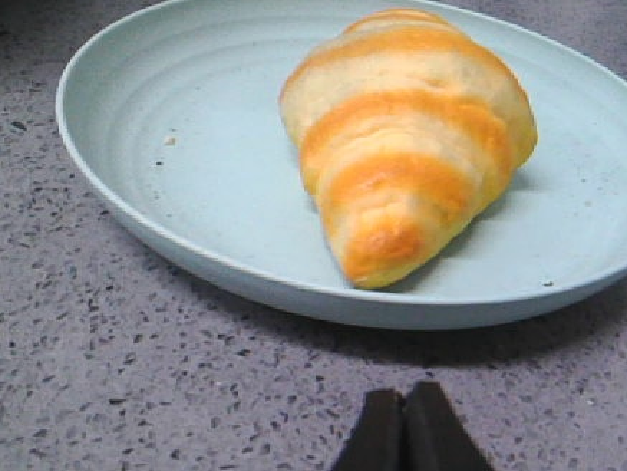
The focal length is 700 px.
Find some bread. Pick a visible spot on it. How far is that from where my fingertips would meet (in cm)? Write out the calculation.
Where the fingertips would meet: pixel (411, 440), depth ~ 11.7 cm
Bread: pixel (409, 121), depth ~ 20.7 cm
Ahead = object depth - fingertip depth = 20.7 - 11.7 = 9.0 cm
Right of the fingertips ~ 0.0 cm
Down from the fingertips ~ -6.9 cm
Total distance = sqrt(ahead**2 + right**2 + down**2) = sqrt(9.0**2 + 0.0**2 + (-6.9)**2) = 11.3 cm
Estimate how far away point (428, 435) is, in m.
0.094
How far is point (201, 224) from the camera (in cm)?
21.4
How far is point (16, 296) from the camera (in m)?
0.184
